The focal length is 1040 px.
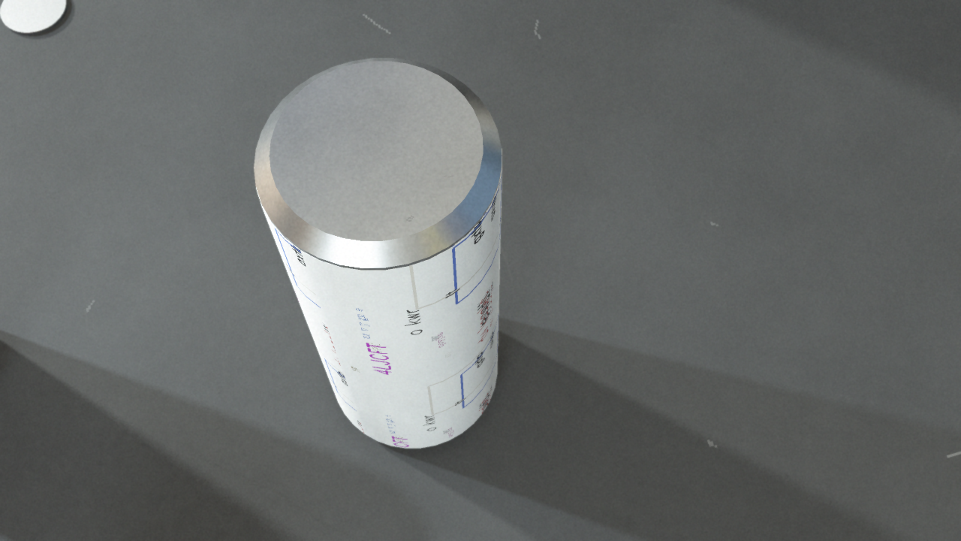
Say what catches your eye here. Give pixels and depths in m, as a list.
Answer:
- can [391,240]: 0.208 m

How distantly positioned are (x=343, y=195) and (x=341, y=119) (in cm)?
1.9

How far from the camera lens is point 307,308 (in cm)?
25.0

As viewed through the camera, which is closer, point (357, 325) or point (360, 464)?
point (357, 325)

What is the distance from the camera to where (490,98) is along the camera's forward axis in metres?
0.386

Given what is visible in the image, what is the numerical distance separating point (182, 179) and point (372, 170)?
0.178m

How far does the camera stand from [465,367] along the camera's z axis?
0.911 ft

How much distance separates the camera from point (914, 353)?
340 millimetres

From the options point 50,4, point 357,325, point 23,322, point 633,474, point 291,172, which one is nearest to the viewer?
point 291,172

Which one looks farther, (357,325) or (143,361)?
(143,361)

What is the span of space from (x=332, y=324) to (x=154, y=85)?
18.9 cm

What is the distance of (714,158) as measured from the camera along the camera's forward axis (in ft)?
1.227

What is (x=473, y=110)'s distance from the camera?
0.728ft

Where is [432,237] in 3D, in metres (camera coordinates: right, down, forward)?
(-0.010, -0.007, 0.210)

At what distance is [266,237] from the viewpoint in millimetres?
361

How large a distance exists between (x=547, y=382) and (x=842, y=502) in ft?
0.321

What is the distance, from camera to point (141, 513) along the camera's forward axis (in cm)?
31.8

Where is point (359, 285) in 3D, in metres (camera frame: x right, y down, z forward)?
(-0.025, 0.003, 0.217)
